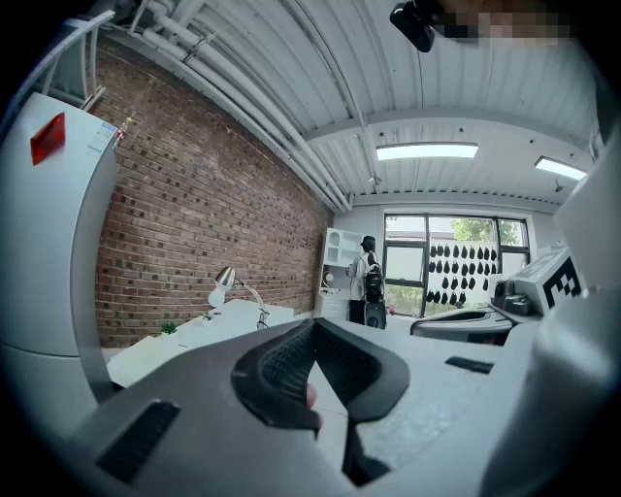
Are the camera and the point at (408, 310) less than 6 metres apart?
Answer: Yes.
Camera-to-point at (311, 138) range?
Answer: I'd say 1.64 metres.
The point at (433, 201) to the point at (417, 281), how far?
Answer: Straight line: 1.69 metres.
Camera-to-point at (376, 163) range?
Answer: The depth is 2.01 metres.
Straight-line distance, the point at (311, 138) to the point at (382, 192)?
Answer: They're about 2.04 metres apart.
